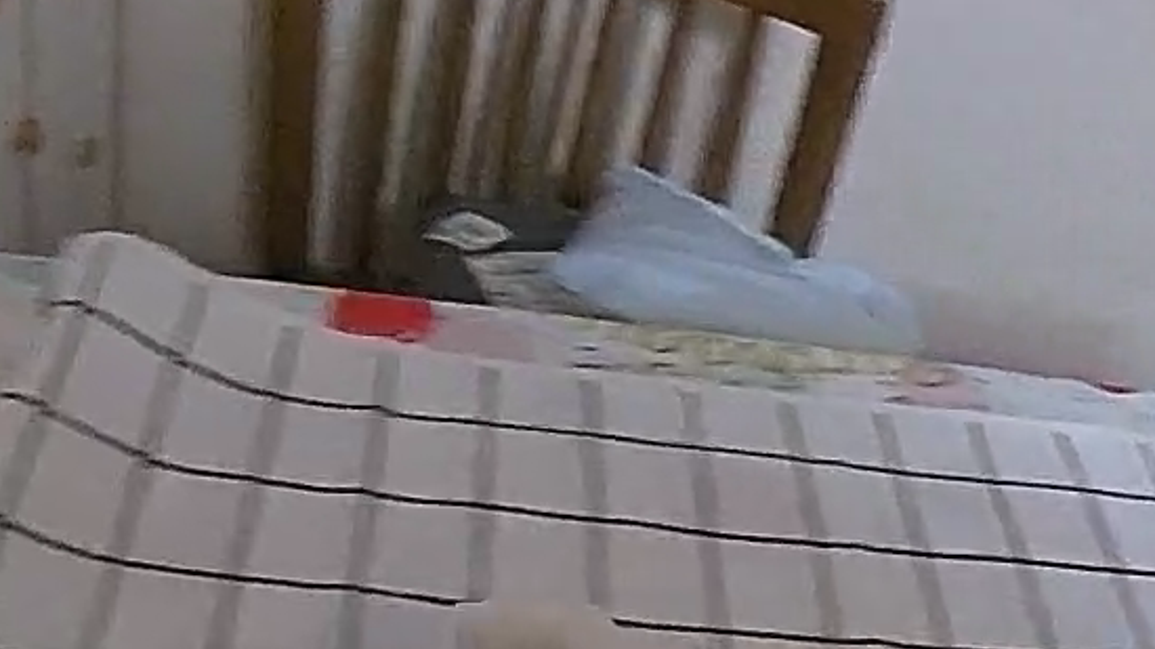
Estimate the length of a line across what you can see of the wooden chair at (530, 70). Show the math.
True span ≈ 44.9 cm
Edge pixels: (258, 57), (862, 88)
Span in the image = sqrt((862 - 258)^2 + (88 - 57)^2) = 605 px
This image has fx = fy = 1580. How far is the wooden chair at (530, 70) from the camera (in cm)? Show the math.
Distance = focal length * true span / span in the image = 1580 * 44.9 / 605 = 117.3 cm
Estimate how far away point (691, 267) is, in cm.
106.8
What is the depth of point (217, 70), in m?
1.182
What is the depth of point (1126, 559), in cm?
56.8
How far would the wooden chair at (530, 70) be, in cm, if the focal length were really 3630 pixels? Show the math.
Distance = focal length * true span / span in the image = 3630 * 44.9 / 605 = 269.4 cm
